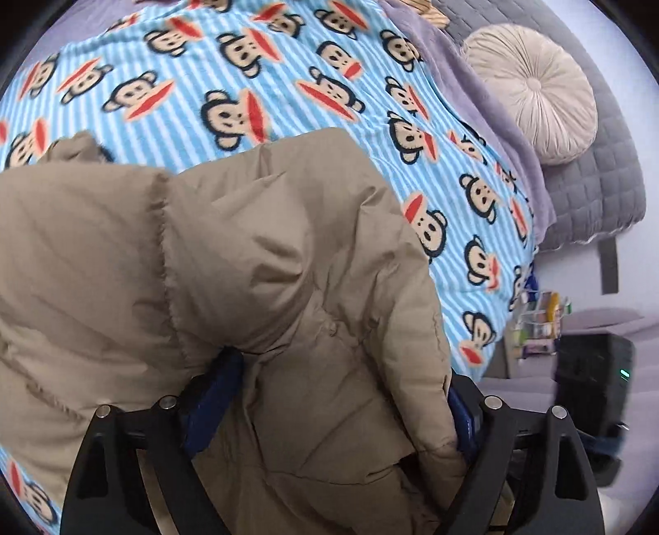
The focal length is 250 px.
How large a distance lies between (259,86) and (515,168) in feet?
1.670

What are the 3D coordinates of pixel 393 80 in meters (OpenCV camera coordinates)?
(0.100, -0.327, 0.309)

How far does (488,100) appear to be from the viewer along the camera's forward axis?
35.7 centimetres

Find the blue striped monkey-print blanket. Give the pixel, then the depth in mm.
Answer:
(247,70), 201 mm

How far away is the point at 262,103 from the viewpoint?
0.683ft

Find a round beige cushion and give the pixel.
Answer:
[535,91]

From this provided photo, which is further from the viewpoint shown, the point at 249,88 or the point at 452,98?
the point at 452,98

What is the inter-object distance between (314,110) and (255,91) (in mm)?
68

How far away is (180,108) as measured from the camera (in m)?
0.168

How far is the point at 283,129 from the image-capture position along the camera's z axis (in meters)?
0.214

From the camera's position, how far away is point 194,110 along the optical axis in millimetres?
174

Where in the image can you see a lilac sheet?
[485,102]

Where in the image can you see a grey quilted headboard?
(602, 180)

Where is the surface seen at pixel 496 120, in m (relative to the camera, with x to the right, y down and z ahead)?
(0.347, -0.337, 0.369)

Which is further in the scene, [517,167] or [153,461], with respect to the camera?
[517,167]

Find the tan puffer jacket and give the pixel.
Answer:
[231, 256]

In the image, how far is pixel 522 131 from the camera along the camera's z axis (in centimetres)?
36.2

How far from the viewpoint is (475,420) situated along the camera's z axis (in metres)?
0.063

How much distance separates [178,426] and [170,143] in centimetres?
21.7

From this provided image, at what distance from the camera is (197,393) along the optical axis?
74mm

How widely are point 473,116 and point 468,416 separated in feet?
1.803

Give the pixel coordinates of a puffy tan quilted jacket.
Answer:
(255, 264)

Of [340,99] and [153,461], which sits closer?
[153,461]
